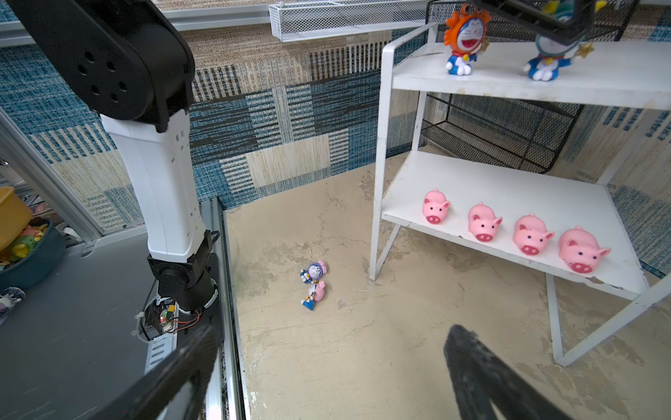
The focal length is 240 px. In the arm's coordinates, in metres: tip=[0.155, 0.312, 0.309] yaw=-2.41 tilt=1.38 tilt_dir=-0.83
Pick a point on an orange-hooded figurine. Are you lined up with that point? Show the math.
Orange-hooded figurine: pixel (465, 39)
Where the gripper would land, going straight down: below the image
Gap right in the image ≈ 0.124 m
Gap up in the image ≈ 0.201 m
Image right, in the arm's axes = (cos(yaw), sin(yaw)) = (cos(-2.41), sin(-2.41)) = (-0.744, -0.668)
Image up, in the arm's axes = (-sin(yaw), cos(yaw)) = (0.668, -0.744)
Move = gap right × image right + gap up × image up = 0.124 × (-0.744, -0.668) + 0.201 × (0.668, -0.744) = (0.042, -0.232) m
Target = tip + move = (0.155, 0.312) + (0.042, -0.232) = (0.197, 0.080) m
Length of the move = √(0.042² + (-0.232)²) = 0.236 m
Lined up (within 0.02 m)? 0.236 ≥ 0.02, so no
